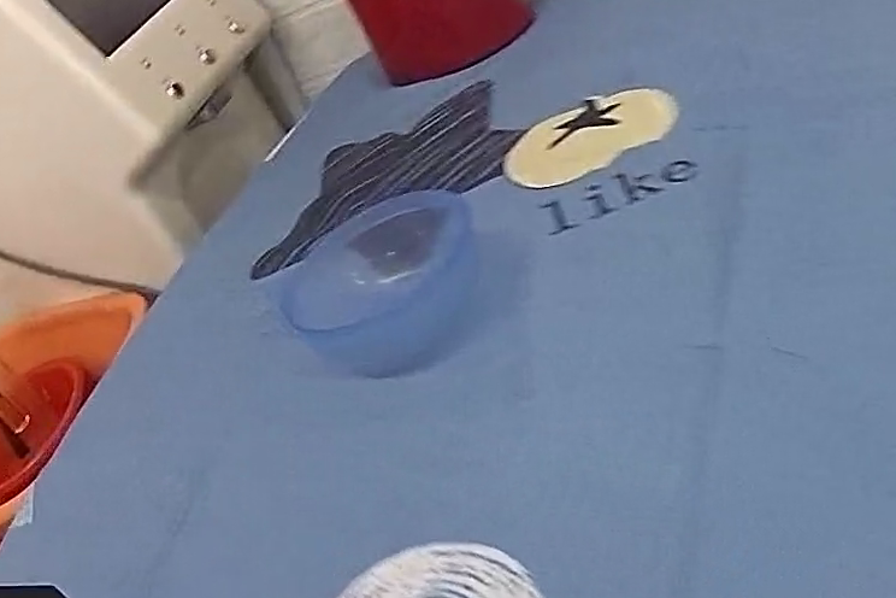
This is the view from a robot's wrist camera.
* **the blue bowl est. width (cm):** 9.0
